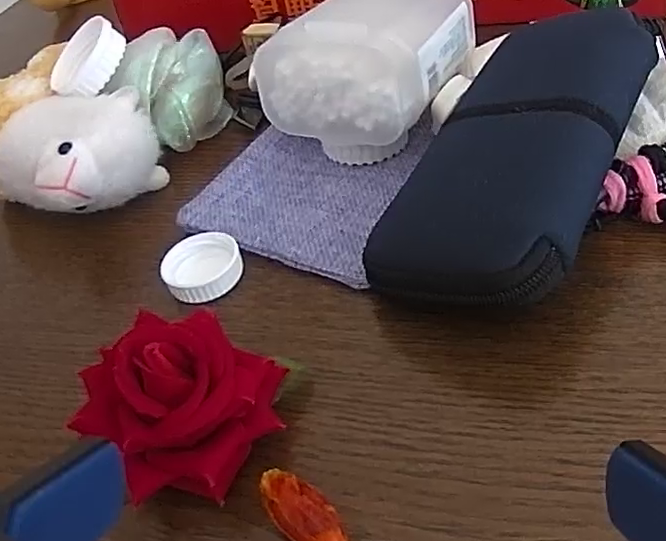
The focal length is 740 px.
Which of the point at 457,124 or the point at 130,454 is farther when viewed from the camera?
the point at 457,124

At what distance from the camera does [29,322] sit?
0.28 m

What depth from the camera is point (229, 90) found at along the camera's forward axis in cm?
35.6

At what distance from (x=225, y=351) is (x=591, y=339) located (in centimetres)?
10.9

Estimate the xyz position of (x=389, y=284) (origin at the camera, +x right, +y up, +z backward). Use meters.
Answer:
(0.018, -0.004, -0.235)

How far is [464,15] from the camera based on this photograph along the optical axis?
0.985ft

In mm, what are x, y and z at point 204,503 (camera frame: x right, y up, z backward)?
(-37, -66, -201)

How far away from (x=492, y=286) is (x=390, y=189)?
0.304 ft

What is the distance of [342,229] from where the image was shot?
27.1cm

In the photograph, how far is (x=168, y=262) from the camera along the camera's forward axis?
0.27 meters

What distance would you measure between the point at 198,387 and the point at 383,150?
14.4 cm

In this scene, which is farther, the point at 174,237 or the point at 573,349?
the point at 174,237

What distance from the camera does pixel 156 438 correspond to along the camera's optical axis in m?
0.19

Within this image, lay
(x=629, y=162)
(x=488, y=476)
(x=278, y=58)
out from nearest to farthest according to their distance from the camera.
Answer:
1. (x=488, y=476)
2. (x=629, y=162)
3. (x=278, y=58)

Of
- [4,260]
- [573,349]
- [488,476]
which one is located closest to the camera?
[488,476]

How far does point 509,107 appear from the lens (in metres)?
0.24

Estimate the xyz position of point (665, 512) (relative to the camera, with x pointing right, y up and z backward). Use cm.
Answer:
(5.0, -3.7, -10.0)

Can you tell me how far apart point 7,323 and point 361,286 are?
0.15 meters

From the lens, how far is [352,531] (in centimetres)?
18.5

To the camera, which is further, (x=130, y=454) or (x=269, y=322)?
(x=269, y=322)

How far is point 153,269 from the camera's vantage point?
0.944 ft

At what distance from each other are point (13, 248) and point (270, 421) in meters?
0.19

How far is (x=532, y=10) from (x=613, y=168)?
0.18 metres
